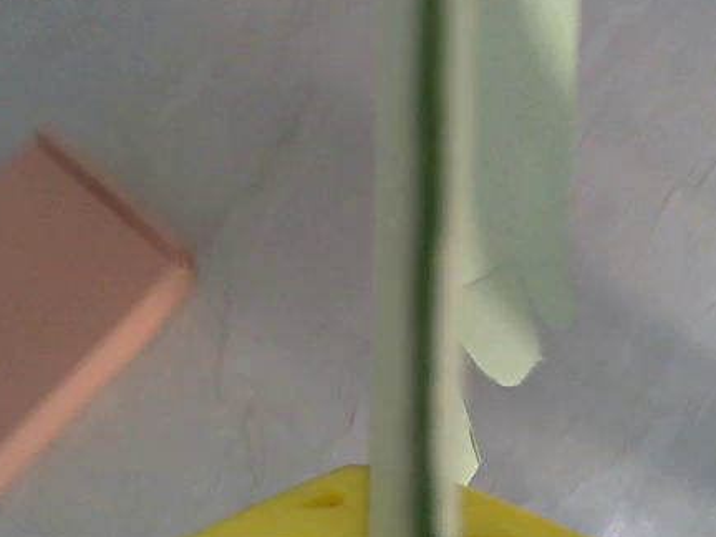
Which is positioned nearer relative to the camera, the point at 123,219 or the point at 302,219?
the point at 123,219

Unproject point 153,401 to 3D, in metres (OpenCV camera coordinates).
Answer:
(-0.106, 0.069, 0.342)

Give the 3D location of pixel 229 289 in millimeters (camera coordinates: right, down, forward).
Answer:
(-71, 11, 362)

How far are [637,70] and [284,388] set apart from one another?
12.26 inches

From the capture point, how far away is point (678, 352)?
0.377 m

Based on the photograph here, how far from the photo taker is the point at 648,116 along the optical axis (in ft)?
1.378

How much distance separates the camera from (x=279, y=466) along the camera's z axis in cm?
34.0

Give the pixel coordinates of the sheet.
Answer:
(425, 186)

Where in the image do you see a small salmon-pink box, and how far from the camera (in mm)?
(12, 330), 305 mm

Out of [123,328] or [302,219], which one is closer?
[123,328]

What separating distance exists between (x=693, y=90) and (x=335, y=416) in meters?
0.321

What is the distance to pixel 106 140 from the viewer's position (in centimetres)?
37.9

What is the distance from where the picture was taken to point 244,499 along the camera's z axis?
0.334m

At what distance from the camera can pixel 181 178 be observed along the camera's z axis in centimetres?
37.7

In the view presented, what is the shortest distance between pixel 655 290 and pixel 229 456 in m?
0.263

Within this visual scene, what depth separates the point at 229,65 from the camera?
40.0 cm

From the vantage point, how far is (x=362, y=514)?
0.075m

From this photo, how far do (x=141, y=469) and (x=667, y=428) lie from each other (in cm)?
28.6

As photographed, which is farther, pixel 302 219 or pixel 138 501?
pixel 302 219
